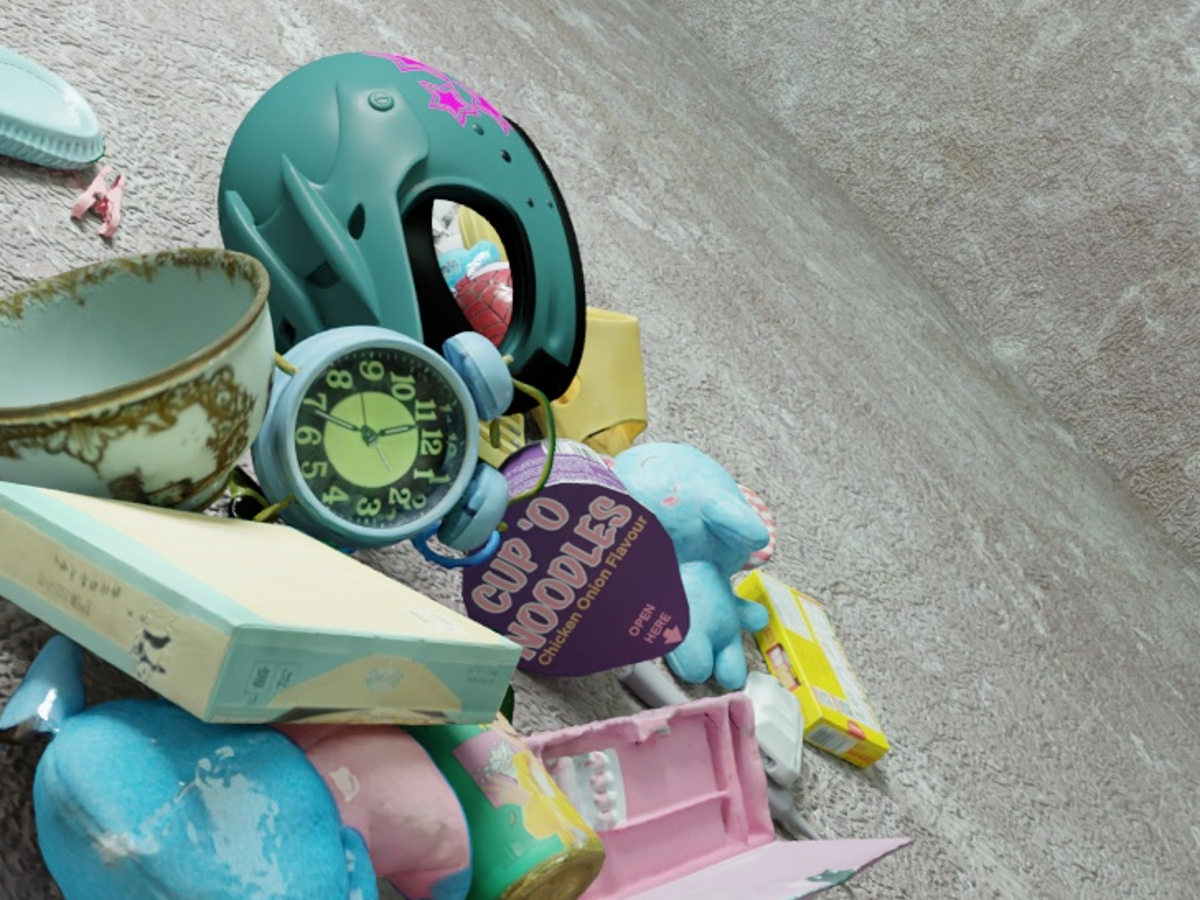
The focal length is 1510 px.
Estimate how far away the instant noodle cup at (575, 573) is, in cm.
90.2
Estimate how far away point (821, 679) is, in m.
1.094
